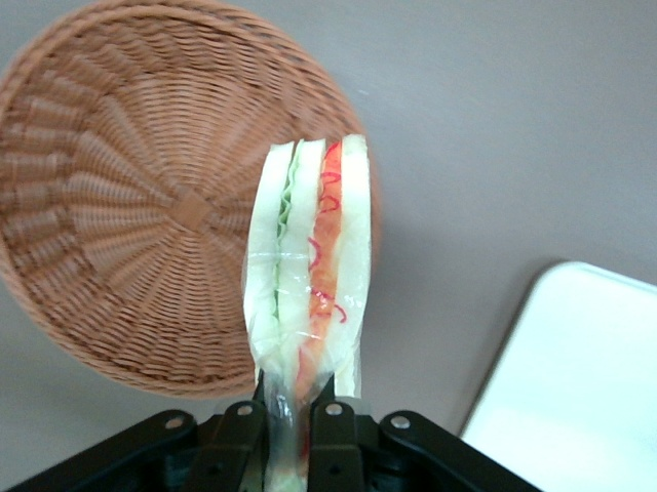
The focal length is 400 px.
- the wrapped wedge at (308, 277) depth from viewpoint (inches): 6.2
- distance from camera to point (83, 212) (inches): 13.0
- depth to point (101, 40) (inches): 10.6
